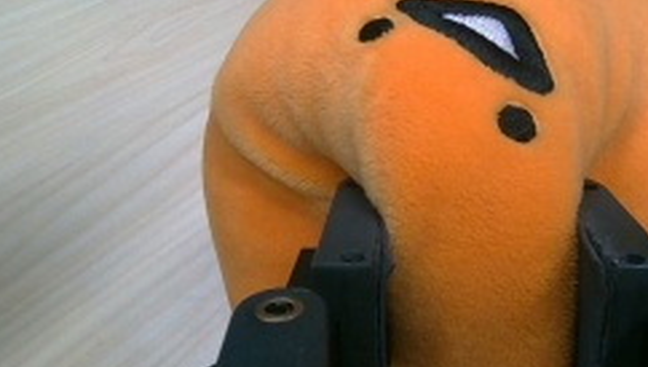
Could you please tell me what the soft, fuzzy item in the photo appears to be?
An orange plush toy.
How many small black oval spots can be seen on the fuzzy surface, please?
There are two small black oval spots.
Estimate how far from the lens the spot at 619,282 is. Use metres. Leave out the unit.
0.07
Depth of the spot at 338,84 from the viewer (metres)? Leave out the unit.
0.09
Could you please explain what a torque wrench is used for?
It is used to tighten a bolt or nut to a specific torque.
If you measured from the camera, would the orange plush toy at 480,121 or the spot at 1,105 be closer?
orange plush toy at 480,121
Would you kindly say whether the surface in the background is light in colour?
Yes, it is light.
The orange plush toy at 480,121 to the spot at 311,57, how far (metres)? Leave out the unit.
0.03
